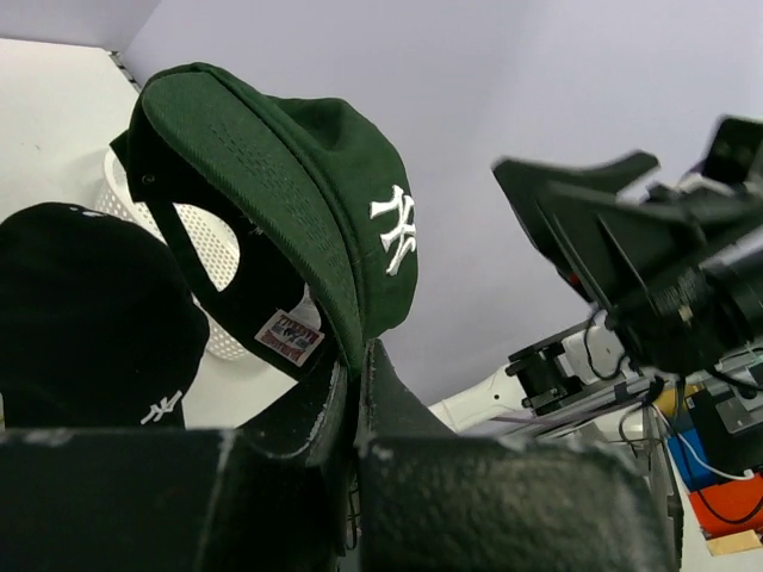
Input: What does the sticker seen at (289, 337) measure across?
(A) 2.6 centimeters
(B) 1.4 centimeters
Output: B
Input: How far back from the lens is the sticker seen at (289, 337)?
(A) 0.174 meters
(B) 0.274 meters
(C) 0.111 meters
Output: A
